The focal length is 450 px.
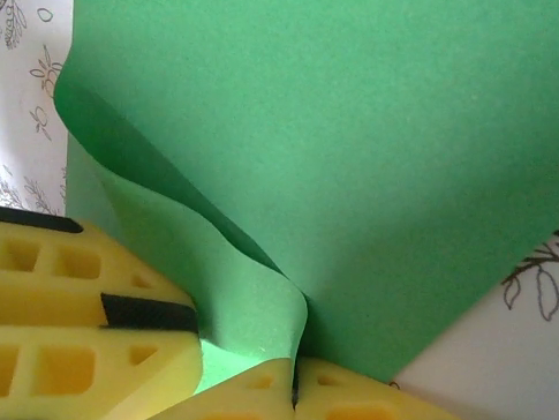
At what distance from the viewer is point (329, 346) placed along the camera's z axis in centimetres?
8.4

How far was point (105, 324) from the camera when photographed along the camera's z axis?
9.7 cm

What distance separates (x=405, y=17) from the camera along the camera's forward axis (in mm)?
55

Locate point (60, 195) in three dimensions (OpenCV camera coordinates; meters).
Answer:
(-0.067, -0.004, 0.138)

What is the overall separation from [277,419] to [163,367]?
0.032 metres

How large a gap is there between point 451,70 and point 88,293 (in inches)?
3.24

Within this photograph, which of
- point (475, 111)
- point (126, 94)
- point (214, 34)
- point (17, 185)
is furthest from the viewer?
point (17, 185)

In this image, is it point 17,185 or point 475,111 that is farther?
point 17,185

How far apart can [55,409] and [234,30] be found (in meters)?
0.068

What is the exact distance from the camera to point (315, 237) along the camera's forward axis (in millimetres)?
77

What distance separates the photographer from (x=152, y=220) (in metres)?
0.103

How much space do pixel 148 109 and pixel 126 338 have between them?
4.7 centimetres

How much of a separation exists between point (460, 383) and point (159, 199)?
0.068 metres

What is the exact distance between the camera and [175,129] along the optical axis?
0.295 ft

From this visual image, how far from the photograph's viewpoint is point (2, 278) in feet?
0.300

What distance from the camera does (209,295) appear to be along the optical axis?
10.1 centimetres

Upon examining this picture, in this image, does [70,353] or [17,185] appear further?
[17,185]

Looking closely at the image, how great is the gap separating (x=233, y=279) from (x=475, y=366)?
0.048 metres

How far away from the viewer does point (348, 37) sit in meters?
0.060

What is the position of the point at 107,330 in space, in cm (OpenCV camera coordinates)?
(-3.5, 2.4, 9.1)

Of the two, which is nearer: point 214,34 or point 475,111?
point 475,111

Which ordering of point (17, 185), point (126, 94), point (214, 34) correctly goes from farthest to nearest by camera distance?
1. point (17, 185)
2. point (126, 94)
3. point (214, 34)

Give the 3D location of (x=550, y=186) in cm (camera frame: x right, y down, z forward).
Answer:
(3.1, -0.3, 5.1)
